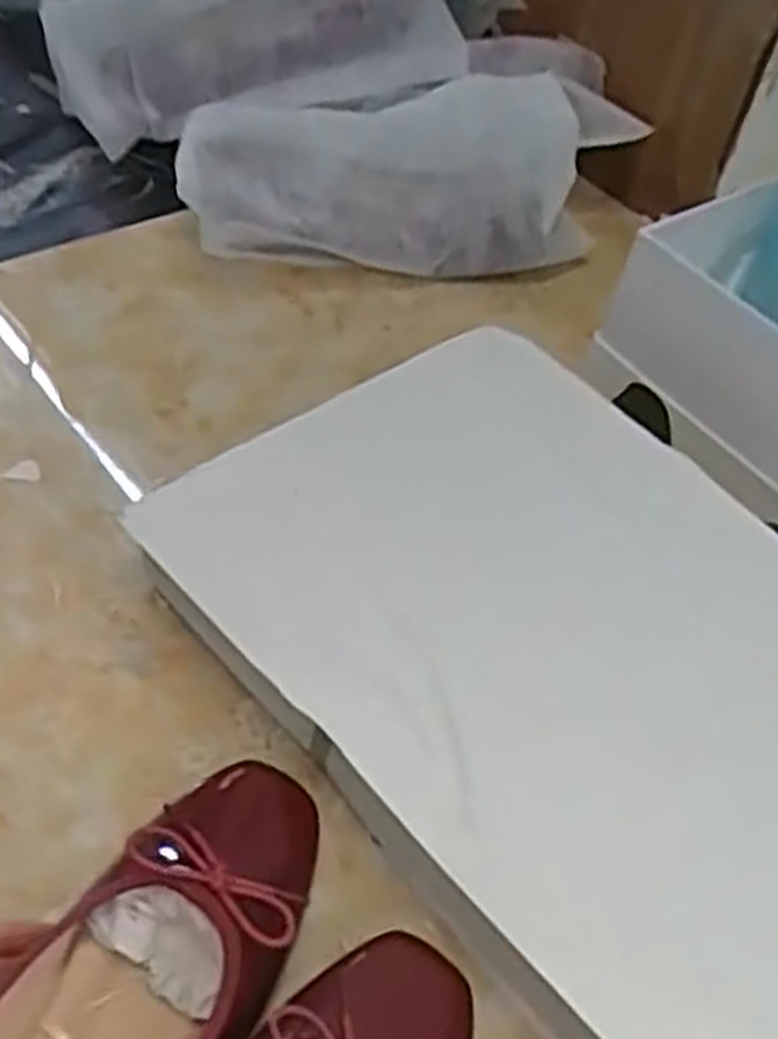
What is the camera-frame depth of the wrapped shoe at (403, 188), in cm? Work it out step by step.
Edge pixels: (179, 198), (577, 173)
Actual span across the line of sight ≈ 27.9 cm
Span in pixels = sqrt((577 - 179)^2 + (198 - 173)^2) = 399 px
Focal length ≈ 1040 px
Depth = focal length * actual span / span in pixels = 1040 * 27.9 / 399 = 72.7 cm
